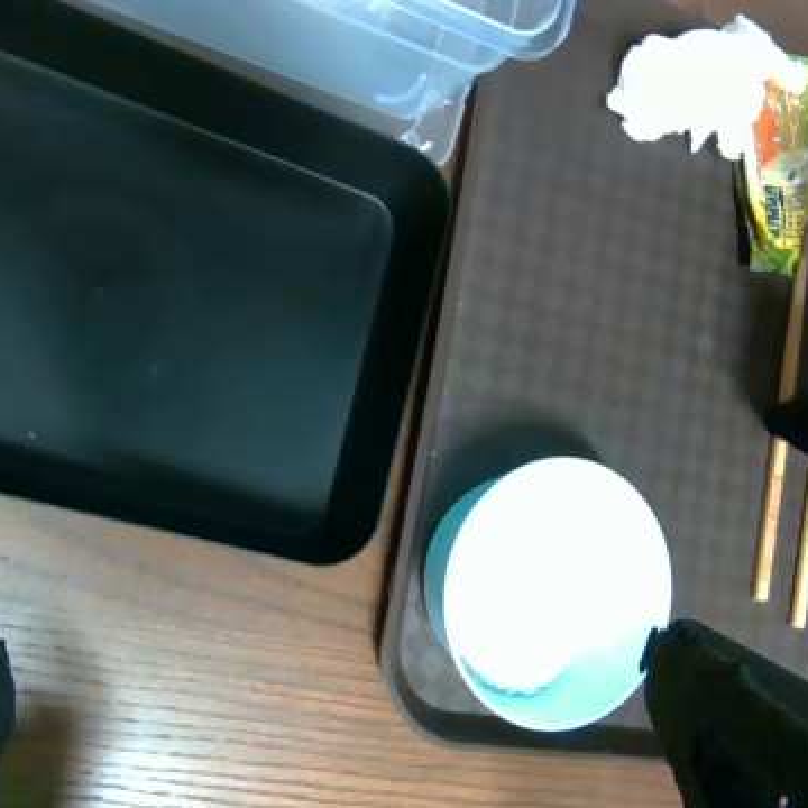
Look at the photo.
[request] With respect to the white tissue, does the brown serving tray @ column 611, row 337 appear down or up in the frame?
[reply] down
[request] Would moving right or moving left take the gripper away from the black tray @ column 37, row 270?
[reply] right
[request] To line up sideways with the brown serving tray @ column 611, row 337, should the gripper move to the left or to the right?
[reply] right
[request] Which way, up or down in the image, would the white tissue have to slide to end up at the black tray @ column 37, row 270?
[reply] down
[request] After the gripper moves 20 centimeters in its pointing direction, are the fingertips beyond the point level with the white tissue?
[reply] no
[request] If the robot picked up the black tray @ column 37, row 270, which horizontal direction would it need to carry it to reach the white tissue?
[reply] right
